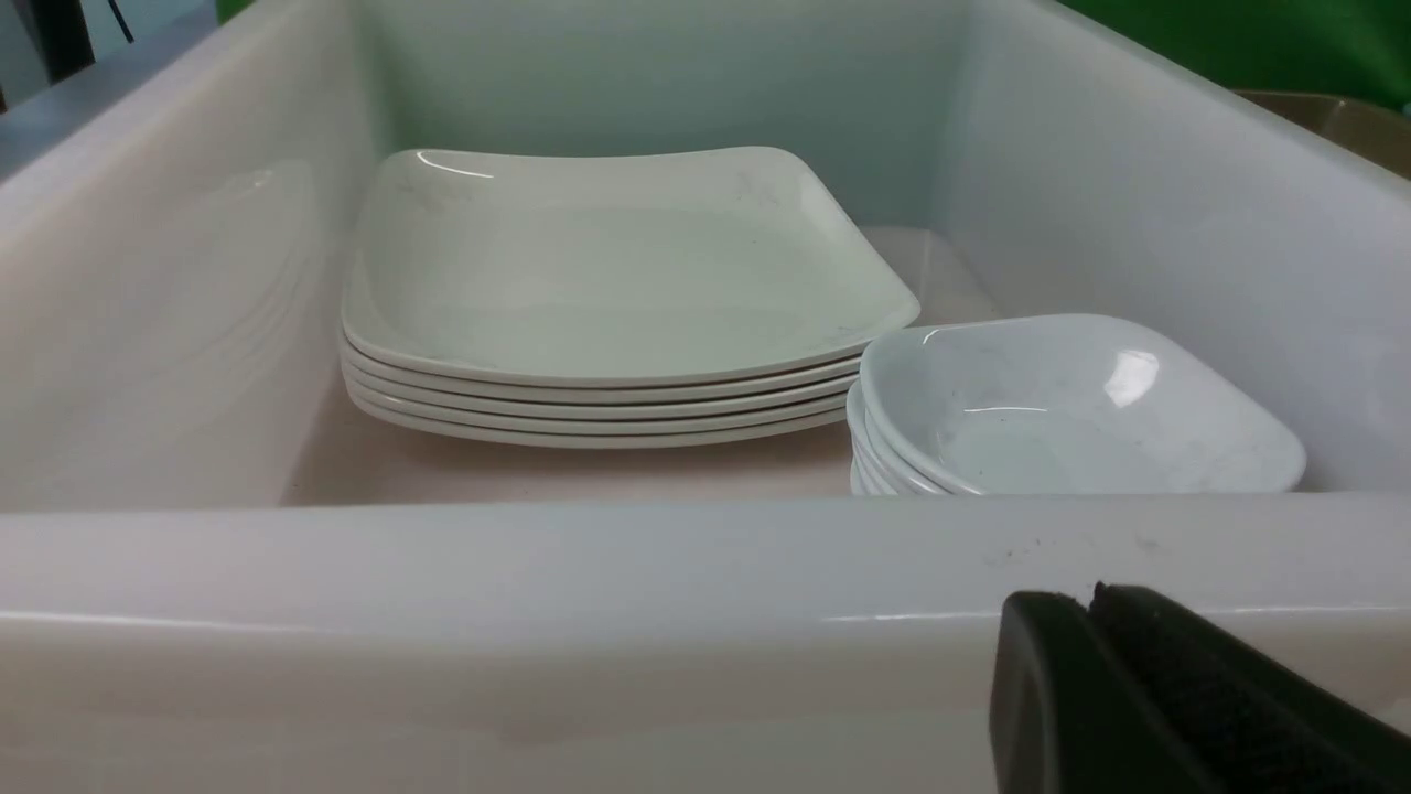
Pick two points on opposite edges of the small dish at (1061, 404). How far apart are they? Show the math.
Physical span ≈ 11.9 cm
Edge pixels: (864, 404), (1257, 404)
Span in the image = 1257 - 864 = 393 px
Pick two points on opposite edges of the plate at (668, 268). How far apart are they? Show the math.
Physical span ≈ 22.2 cm
Edge pixels: (350, 270), (888, 266)
Span in the image = √((888 - 350)² + (270 - 266)²) = 538 px
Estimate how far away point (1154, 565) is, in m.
0.13
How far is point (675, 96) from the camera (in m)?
0.54
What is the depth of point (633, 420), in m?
0.34
